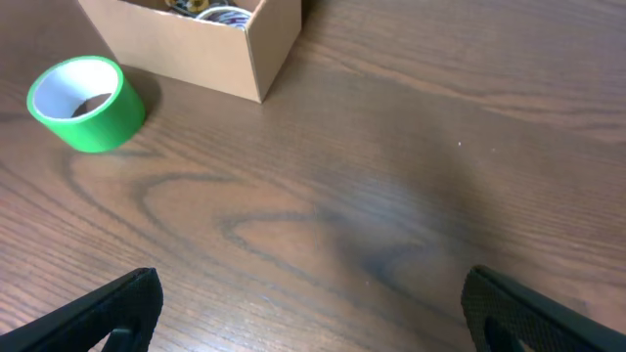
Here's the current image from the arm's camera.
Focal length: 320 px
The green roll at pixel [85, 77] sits 14.6 inches from the gripper's fingertips.
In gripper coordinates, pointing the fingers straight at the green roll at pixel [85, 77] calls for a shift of 9.6 inches to the left and 1.0 inches up.
